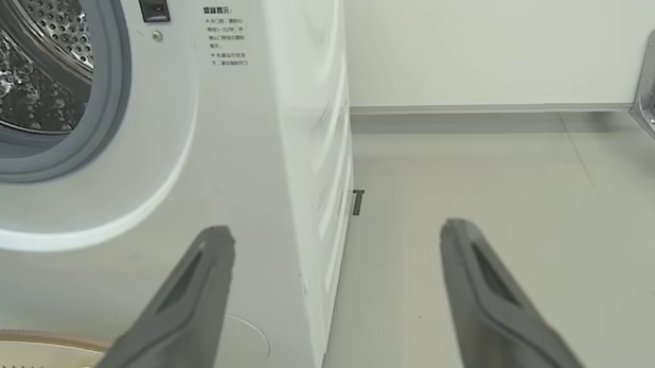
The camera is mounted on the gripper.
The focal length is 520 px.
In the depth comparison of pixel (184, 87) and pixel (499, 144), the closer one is pixel (184, 87).
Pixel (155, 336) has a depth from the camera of three inches.
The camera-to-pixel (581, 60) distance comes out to thirty-nine inches.
